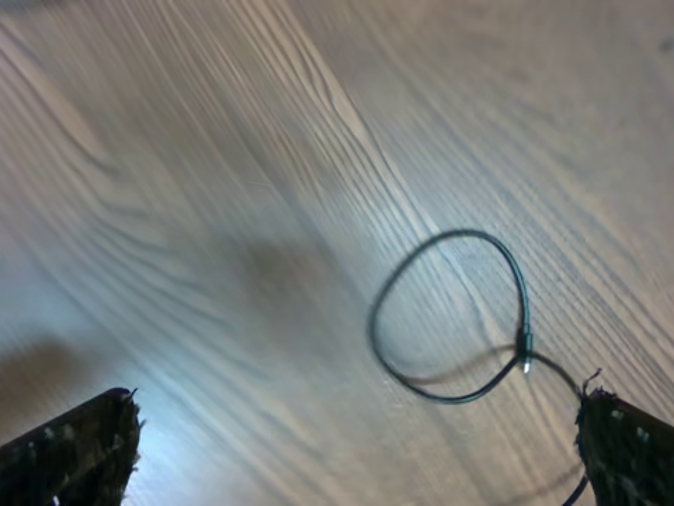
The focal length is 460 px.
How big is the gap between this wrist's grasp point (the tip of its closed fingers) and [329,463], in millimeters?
276

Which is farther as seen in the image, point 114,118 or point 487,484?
point 487,484

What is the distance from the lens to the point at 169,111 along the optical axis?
12.72 inches

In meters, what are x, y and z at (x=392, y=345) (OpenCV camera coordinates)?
(0.042, 0.068, 0.339)

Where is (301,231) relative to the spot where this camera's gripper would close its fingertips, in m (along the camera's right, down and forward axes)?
(-0.030, -0.050, 0.236)

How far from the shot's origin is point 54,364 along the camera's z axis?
329mm

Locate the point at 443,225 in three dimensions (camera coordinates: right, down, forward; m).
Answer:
(0.079, -0.020, 0.335)

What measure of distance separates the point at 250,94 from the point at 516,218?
0.702 ft

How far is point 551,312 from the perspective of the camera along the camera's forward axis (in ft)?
1.125

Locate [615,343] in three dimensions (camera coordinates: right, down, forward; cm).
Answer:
(22.0, 7.2, 34.7)

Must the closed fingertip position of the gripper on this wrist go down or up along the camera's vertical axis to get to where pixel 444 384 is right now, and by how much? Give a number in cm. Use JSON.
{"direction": "down", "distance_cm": 6.6}

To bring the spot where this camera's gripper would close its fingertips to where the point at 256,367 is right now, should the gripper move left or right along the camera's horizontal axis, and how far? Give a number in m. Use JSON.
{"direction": "left", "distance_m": 0.063}

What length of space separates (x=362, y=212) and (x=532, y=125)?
0.144 meters

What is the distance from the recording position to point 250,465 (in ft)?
1.112

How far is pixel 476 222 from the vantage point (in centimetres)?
33.6

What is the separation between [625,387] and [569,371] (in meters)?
0.050

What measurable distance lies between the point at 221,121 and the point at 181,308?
135 millimetres

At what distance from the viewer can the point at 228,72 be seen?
323mm

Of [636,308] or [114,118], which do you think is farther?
[636,308]

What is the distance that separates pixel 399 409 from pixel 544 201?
7.55 inches

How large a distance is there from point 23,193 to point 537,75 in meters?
0.376

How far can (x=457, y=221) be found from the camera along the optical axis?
0.336 metres

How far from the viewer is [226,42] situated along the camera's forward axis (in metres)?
0.322

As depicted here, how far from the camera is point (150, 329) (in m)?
0.331
